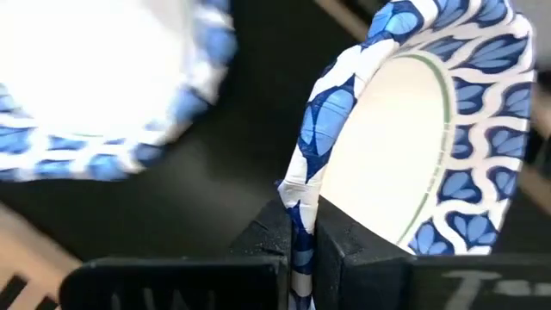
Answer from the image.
Depth check: is pixel x=157, y=124 in front of pixel x=368, y=199 from the camera's point of view? (Y/N)
Answer:
N
From the camera's point of view, is pixel x=275, y=106 or pixel x=423, y=259 farther away?
Answer:
pixel x=275, y=106
Is pixel x=381, y=128 in front of pixel x=270, y=96, as seen from the camera? (Y/N)
Answer:
Y
How far away does pixel x=405, y=201 sit from the point where this was shot? (Unit: cm)
Answer:
15.1 cm
